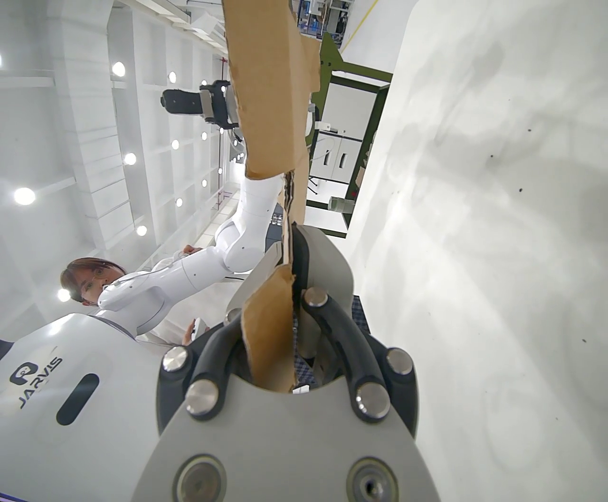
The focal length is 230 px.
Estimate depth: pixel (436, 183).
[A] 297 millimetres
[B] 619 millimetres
A
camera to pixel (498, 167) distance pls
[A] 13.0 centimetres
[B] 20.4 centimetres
B
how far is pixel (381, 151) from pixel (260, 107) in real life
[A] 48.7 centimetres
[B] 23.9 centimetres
A
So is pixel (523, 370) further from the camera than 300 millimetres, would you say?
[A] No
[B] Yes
A
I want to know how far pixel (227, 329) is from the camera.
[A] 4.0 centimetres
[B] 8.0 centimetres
B
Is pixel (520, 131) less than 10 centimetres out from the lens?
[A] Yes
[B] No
B
